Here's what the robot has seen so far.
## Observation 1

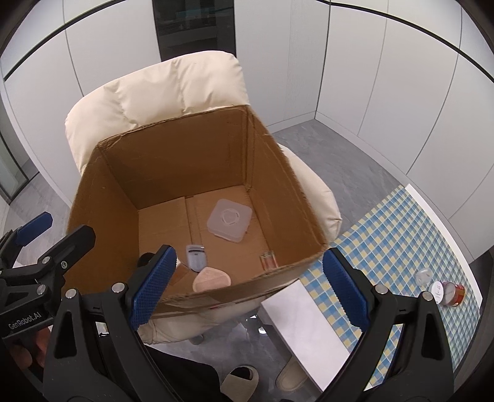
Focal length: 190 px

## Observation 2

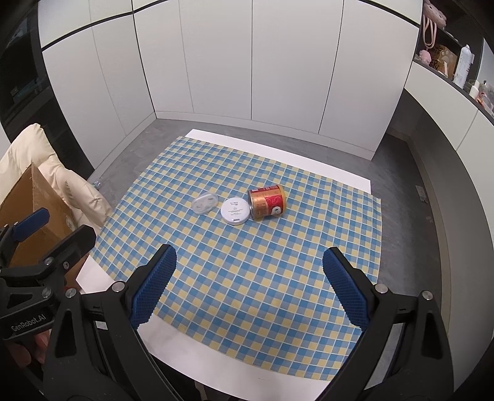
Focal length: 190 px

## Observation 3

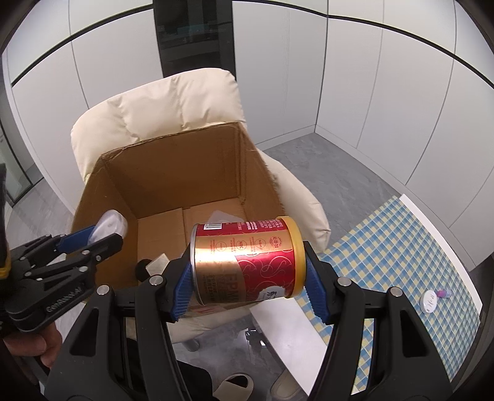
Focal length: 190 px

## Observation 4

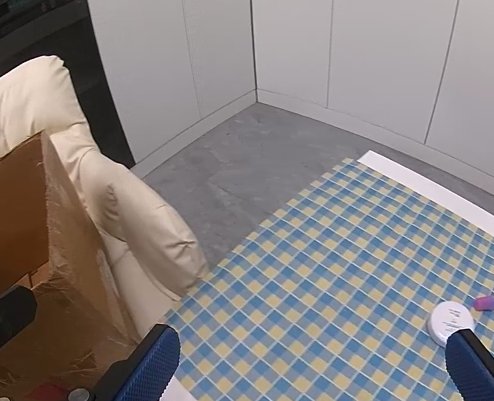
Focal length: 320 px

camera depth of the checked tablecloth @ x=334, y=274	36.7 cm
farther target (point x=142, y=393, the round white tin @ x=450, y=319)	The round white tin @ x=450, y=319
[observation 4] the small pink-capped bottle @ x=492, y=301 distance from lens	28.3 cm
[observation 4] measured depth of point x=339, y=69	123.6 cm
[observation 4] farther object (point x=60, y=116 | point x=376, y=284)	Point x=60, y=116
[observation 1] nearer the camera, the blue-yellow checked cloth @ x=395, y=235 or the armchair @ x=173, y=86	The blue-yellow checked cloth
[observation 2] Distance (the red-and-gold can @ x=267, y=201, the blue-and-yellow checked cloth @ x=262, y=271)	12.4 cm
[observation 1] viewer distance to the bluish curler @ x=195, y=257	34.8 cm
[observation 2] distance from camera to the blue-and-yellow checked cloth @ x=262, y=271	30.8 cm
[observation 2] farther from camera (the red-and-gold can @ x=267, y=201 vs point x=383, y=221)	Point x=383, y=221
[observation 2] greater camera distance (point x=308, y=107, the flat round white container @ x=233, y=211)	Point x=308, y=107
